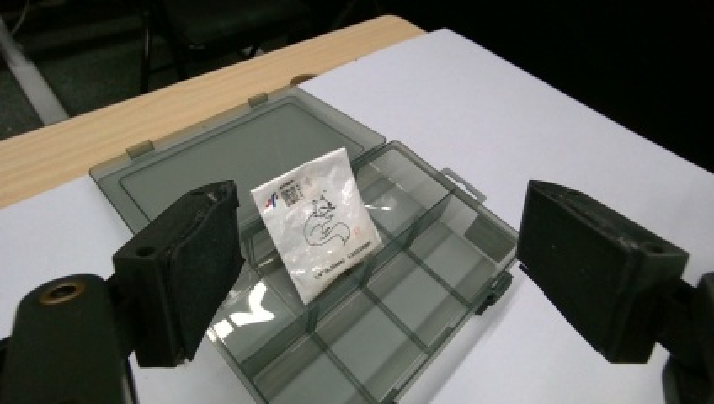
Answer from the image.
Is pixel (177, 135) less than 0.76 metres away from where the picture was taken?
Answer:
yes
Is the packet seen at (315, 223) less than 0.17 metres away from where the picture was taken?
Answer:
no
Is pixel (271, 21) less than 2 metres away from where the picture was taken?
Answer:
yes
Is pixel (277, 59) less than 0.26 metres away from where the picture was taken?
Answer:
no
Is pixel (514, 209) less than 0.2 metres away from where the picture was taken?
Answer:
no
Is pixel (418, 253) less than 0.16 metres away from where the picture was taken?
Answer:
no
